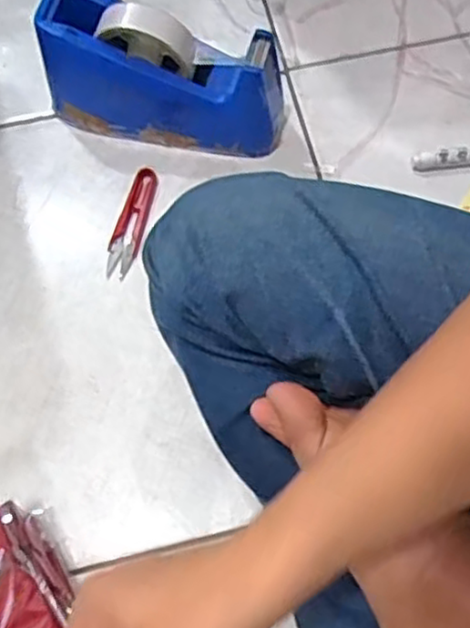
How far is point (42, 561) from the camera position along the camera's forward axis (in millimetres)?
460

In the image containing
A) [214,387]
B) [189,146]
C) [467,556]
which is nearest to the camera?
[467,556]

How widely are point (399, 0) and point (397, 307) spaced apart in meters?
0.41

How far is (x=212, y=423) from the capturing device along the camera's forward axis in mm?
460

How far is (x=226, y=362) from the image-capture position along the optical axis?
0.44 m

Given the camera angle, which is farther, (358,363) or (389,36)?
(389,36)

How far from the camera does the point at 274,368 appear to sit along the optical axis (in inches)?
17.04

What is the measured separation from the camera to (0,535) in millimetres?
452

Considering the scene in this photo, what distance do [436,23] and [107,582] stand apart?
0.59 metres

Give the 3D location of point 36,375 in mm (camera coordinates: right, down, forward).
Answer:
(-154, 49, 554)

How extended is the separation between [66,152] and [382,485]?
0.45 meters

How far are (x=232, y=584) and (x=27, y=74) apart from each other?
53.8 cm

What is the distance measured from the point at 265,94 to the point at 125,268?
18.3 cm

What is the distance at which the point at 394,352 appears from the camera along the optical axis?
0.40 m

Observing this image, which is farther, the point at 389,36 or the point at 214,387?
the point at 389,36

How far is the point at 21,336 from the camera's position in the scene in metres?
0.57

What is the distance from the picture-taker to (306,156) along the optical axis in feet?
2.06

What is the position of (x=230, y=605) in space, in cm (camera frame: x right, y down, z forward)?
(-0.2, 12.9, 30.5)

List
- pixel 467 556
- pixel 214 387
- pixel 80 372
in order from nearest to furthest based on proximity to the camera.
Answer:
1. pixel 467 556
2. pixel 214 387
3. pixel 80 372

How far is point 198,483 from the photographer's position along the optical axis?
52.4cm

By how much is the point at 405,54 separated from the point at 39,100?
342mm

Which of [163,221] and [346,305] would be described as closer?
[346,305]

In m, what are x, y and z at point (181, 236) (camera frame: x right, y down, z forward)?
(-0.033, -0.049, 0.448)
